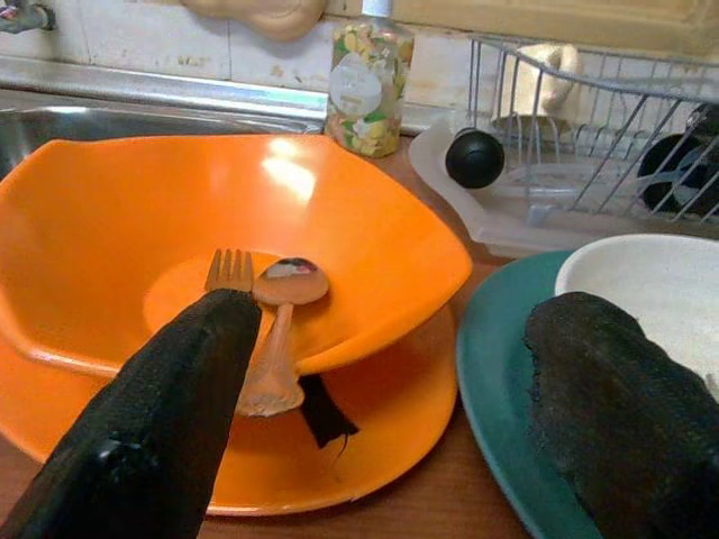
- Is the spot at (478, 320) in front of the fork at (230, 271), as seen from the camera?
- Yep
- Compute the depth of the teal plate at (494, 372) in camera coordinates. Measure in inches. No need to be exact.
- 7 in
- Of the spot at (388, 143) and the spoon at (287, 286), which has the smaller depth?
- The spoon at (287, 286)
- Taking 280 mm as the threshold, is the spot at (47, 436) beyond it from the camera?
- Nope
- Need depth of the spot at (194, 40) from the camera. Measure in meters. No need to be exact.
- 0.57 m
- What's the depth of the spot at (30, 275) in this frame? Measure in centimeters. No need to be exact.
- 16 cm
